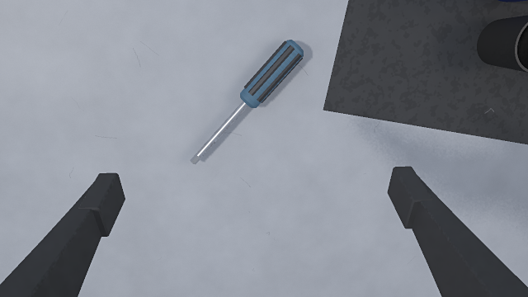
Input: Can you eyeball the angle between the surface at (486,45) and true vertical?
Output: about 3°
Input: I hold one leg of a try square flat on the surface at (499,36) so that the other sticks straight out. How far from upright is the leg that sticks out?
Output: about 87°
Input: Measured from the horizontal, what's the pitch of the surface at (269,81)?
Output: about 7°
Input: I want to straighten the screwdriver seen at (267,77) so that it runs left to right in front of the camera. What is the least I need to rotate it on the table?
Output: about 48°
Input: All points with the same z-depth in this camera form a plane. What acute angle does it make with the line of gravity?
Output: about 72°
